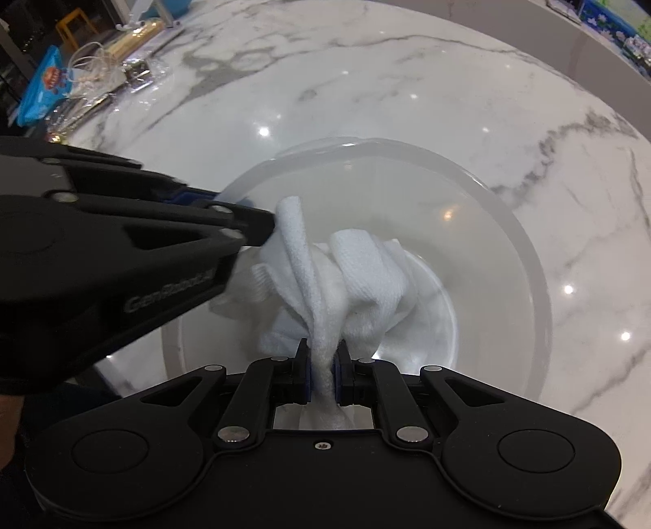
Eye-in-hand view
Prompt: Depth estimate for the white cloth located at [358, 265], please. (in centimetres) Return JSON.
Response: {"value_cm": 13.8}

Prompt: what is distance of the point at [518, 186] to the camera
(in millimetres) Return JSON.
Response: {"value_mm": 205}

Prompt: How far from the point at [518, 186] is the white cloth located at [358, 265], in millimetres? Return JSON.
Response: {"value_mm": 171}

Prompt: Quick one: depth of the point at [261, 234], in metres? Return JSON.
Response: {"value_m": 0.128}

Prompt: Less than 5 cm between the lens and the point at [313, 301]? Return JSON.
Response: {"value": false}

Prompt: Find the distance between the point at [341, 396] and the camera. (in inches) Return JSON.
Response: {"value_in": 3.6}

